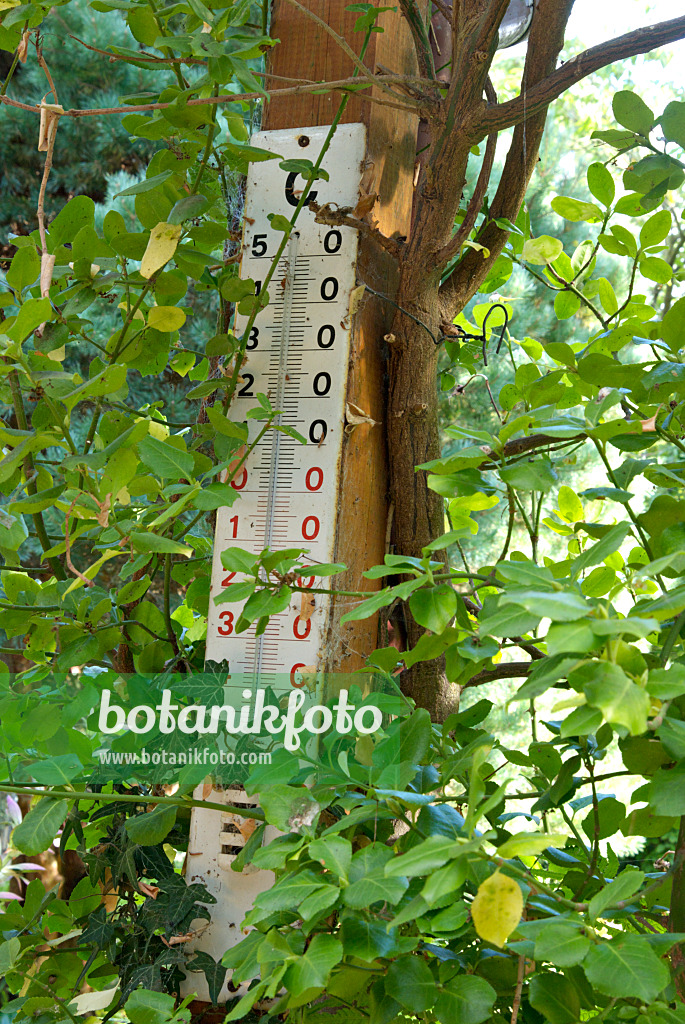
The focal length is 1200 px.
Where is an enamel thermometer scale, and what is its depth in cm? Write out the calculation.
Position in the image: (283, 468)
Opposite edges: (221, 996), (319, 130)
Apparent size = √((319 - 221)² + (996 - 130)²) = 872 px
True size ≈ 70.8 cm
Depth = focal length × true size / apparent size = 1200 × 70.8 / 872 = 97.4 cm
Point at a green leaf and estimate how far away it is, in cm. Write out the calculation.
Position in the image: (627, 969)
Opposite edges: (585, 958), (669, 980)
Apparent size = √((669 - 585)² + (980 - 958)²) = 87 px
True size ≈ 4.3 cm
Depth = focal length × true size / apparent size = 1200 × 4.3 / 87 = 59.3 cm
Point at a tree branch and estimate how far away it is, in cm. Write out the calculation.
Position in the image: (477, 193)
Opposite edges: (444, 264), (489, 80)
Apparent size = √((489 - 444)² + (264 - 80)²) = 189 px
True size ≈ 16.0 cm
Depth = focal length × true size / apparent size = 1200 × 16.0 / 189 = 101.6 cm
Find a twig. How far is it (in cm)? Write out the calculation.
Position in the image: (47, 156)
Opposite edges: (37, 43), (41, 289)
Apparent size = √((41 - 37)² + (289 - 43)²) = 246 px
True size ≈ 18.5 cm
Depth = focal length × true size / apparent size = 1200 × 18.5 / 246 = 90.2 cm
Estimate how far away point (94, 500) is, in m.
0.845
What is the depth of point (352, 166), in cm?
98.8
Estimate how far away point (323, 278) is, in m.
0.988
